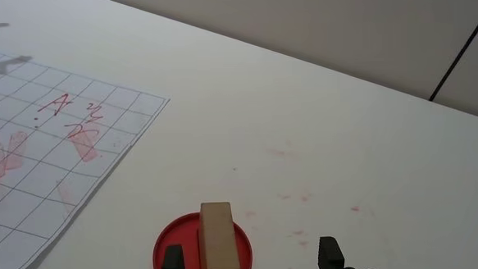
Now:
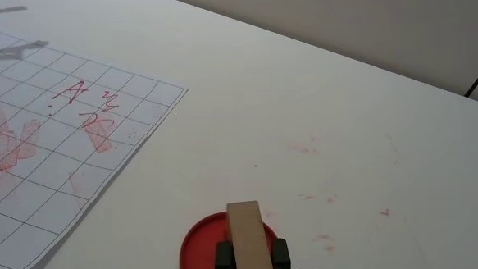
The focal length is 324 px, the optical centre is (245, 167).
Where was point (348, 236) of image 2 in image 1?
[321, 231]
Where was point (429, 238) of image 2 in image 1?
[396, 230]
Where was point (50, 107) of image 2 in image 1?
[36, 119]
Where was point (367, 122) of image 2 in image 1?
[339, 126]
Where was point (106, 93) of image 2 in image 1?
[91, 104]
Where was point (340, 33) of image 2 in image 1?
[312, 43]
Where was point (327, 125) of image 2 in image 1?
[301, 129]
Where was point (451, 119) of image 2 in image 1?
[416, 121]
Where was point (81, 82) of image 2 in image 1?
[65, 95]
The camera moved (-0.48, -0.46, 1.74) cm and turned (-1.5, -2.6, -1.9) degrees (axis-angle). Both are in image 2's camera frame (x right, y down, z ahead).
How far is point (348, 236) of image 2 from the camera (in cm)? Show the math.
In image 1: (321, 231)
Lens distortion: small
Corrected for the turn = (321, 231) rotated by (1.5, 2.6, 1.9) degrees = (334, 226)
Disparity in x = 334 − 348 = -14 px
Pixels from centre = 334 − 245 = 89 px
Depth = (focal length × move right − pixels from centre × move ahead) / disparity = (324 × (-0.48) − 89 × 1.74) / (-14) = (-155.52 − 154.86) / (-14) = -310.38 / (-14) = 22.2 cm
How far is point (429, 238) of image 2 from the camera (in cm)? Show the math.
In image 1: (396, 230)
Lens distortion: small
Corrected for the turn = (396, 230) rotated by (1.5, 2.6, 1.9) degrees = (411, 228)
Disparity in x = 411 − 429 = -18 px
Pixels from centre = 411 − 245 = 166 px
Depth = (focal length × move right − pixels from centre × move ahead) / disparity = (324 × (-0.48) − 166 × 1.74) / (-18) = (-155.52 − 288.84) / (-18) = -444.36 / (-18) = 24.7 cm
